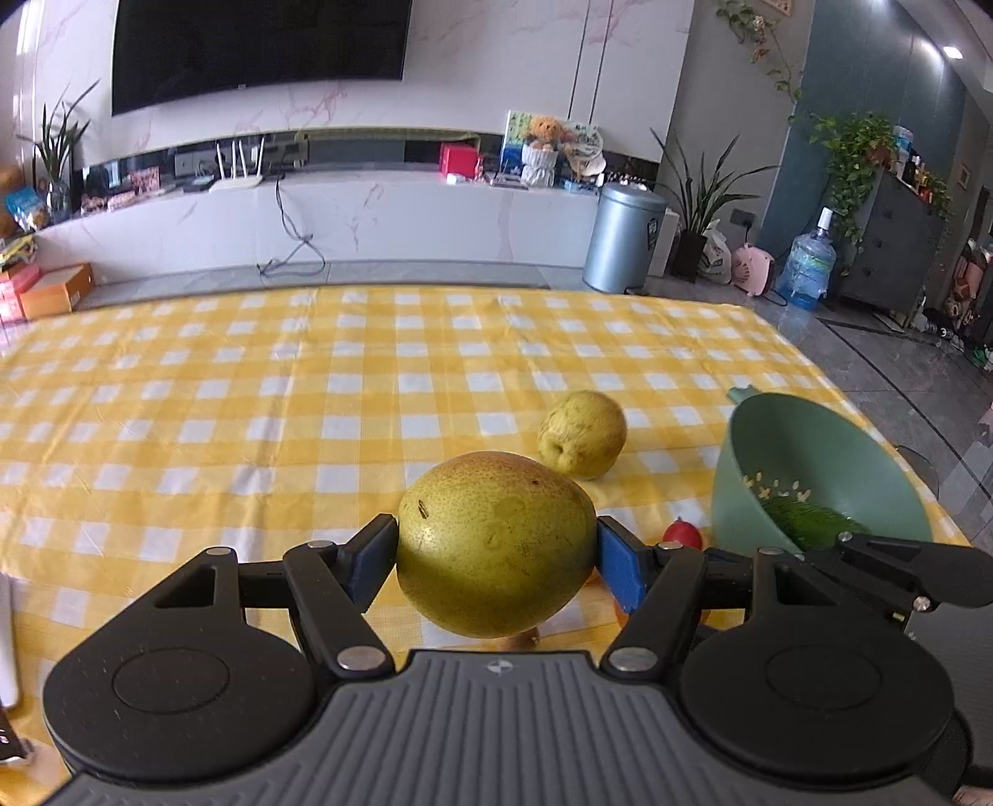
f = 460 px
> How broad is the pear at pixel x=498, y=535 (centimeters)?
5.7 cm
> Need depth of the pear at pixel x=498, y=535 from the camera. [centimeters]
11.7 cm
